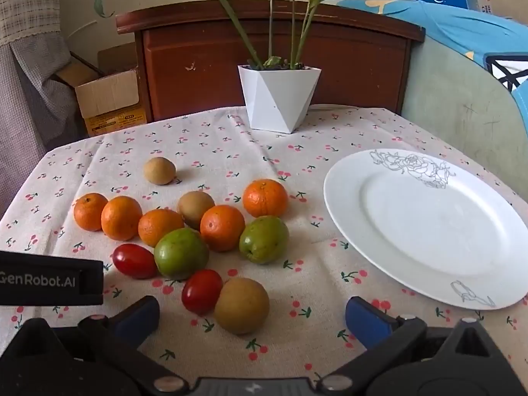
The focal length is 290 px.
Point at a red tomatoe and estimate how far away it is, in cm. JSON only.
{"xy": [201, 290], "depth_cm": 14.6}
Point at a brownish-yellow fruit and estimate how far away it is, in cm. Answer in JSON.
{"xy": [159, 171], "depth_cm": 24.0}
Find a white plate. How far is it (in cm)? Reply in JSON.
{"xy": [425, 221], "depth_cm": 20.1}
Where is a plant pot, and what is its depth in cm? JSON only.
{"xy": [278, 96], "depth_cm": 31.0}
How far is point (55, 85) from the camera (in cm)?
37.8
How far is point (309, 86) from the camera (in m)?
0.313
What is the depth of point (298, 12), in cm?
30.2
